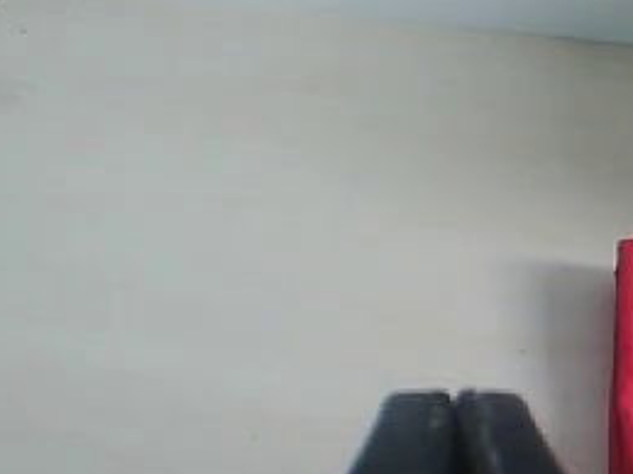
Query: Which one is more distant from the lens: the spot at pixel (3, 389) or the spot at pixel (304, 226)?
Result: The spot at pixel (304, 226).
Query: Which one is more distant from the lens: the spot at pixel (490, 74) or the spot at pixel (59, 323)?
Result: The spot at pixel (490, 74).
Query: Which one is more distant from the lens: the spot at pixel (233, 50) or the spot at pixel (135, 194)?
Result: The spot at pixel (233, 50).
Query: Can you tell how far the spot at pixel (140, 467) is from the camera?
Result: Approx. 405 mm.
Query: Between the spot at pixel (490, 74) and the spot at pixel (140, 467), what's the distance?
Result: Approx. 325 mm.
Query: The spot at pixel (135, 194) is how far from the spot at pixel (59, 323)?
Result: Approx. 92 mm.
